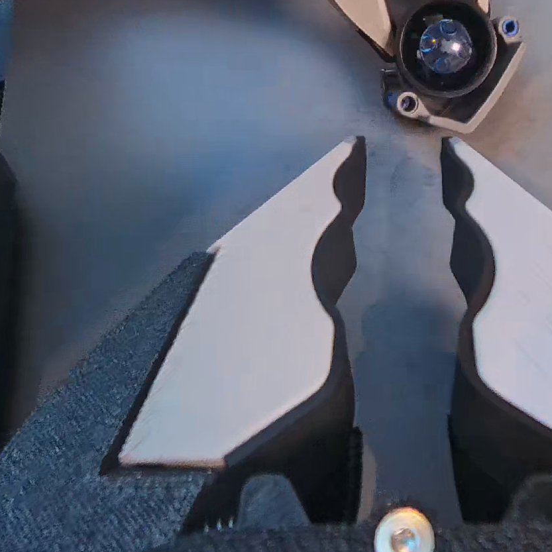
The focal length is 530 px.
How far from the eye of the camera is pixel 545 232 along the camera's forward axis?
0.089 meters

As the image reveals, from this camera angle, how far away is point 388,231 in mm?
172

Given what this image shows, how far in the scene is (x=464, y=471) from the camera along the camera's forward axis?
0.472 ft

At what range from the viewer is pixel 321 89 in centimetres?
20.0

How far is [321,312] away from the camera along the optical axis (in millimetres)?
84

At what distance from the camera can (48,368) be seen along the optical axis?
0.233 metres
